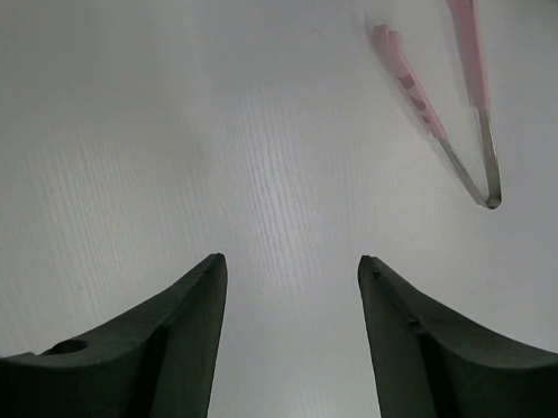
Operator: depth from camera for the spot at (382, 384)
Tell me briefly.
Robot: Around 4.7 inches.
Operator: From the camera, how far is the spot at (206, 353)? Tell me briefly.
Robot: Maybe 4.6 inches.
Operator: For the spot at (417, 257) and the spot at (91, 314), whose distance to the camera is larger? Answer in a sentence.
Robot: The spot at (417, 257) is deeper.
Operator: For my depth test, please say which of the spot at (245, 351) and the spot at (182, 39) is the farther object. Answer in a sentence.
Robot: I think the spot at (245, 351).
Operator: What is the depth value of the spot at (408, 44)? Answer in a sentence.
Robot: It's roughly 12.6 inches from the lens.
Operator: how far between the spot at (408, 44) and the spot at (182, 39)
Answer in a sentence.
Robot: The distance is about 6.4 inches.
